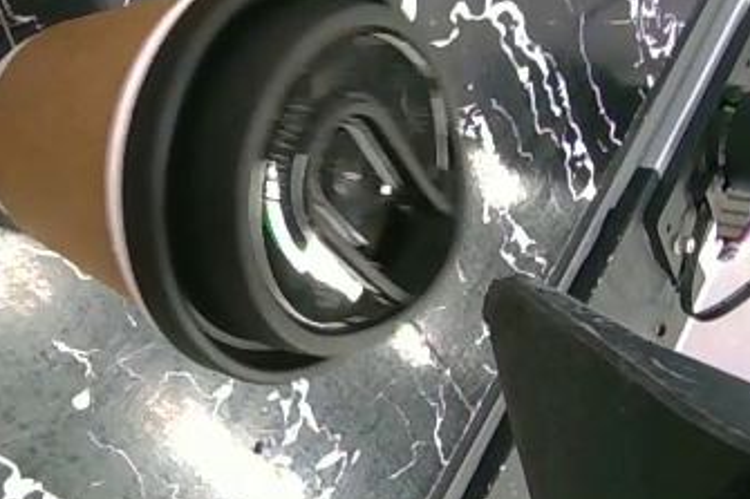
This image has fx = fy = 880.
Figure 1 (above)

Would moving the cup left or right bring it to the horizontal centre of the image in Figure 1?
Right
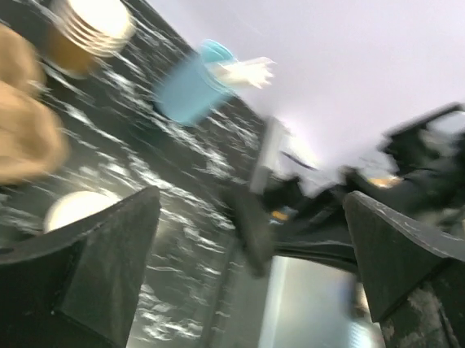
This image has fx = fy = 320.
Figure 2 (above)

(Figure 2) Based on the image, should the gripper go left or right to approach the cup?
Left
